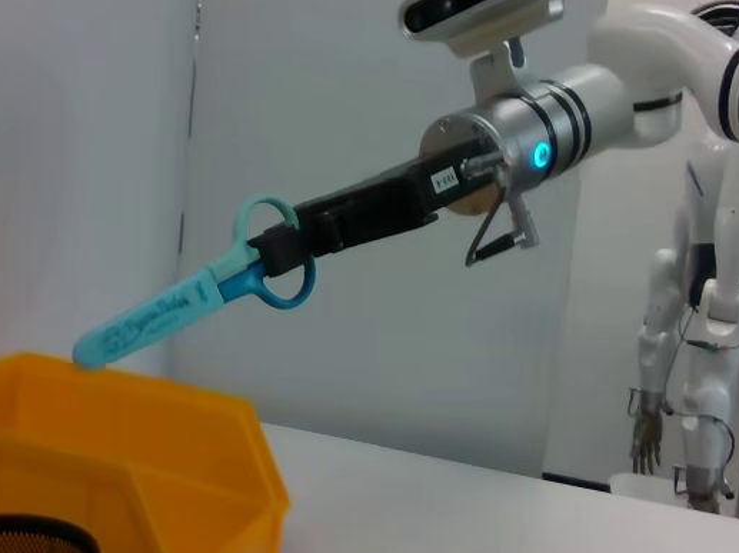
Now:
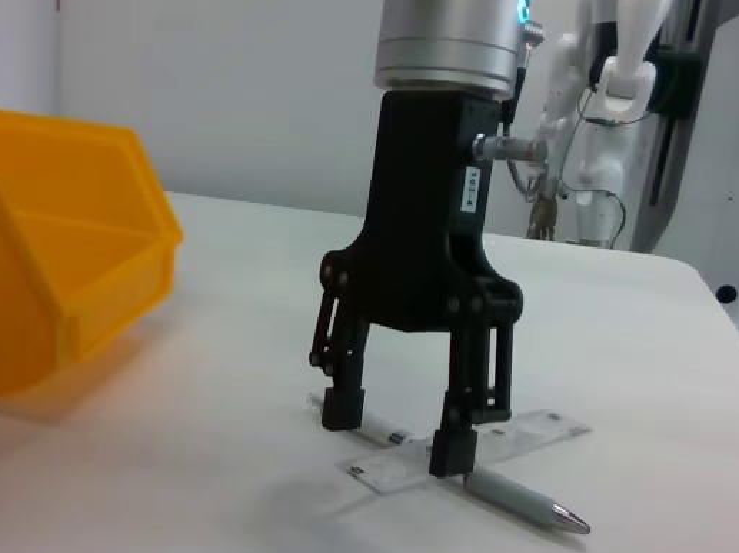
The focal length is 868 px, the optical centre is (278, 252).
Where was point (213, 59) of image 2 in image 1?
[318, 301]
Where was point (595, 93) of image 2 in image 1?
[696, 314]
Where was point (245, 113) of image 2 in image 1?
[346, 352]
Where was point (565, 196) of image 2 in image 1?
[670, 412]
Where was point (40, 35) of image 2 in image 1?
[163, 275]
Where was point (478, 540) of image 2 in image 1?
out of view
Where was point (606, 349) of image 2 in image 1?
out of view
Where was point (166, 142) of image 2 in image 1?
[270, 374]
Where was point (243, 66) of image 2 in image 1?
[346, 308]
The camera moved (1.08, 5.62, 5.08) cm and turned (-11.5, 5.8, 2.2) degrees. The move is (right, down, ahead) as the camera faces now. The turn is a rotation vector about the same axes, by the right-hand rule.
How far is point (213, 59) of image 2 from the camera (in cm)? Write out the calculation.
Same point in image 1: (318, 301)
Lens distortion: small
Without the rotation = (318, 301) rotated by (11.5, -5.8, -2.2) degrees = (228, 126)
Shift in y = 126 - 59 = 67 px
Pixels from centre = 126 - 252 = -126 px
Depth = (focal length * move down - pixels from centre * move ahead) / shift = (868 * 5.62 - (-126) * 5.08) / 67 = (4878.16 - (-640.08)) / 67 = 5518.24 / 67 = 82.4 cm
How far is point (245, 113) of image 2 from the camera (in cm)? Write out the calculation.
Same point in image 1: (346, 352)
Lens distortion: small
Without the rotation = (346, 352) rotated by (11.5, -5.8, -2.2) degrees = (258, 176)
Shift in y = 176 - 113 = 63 px
Pixels from centre = 176 - 252 = -76 px
Depth = (focal length * move down - pixels from centre * move ahead) / shift = (868 * 5.62 - (-76) * 5.08) / 63 = (4878.16 - (-386.08)) / 63 = 5264.24 / 63 = 83.6 cm
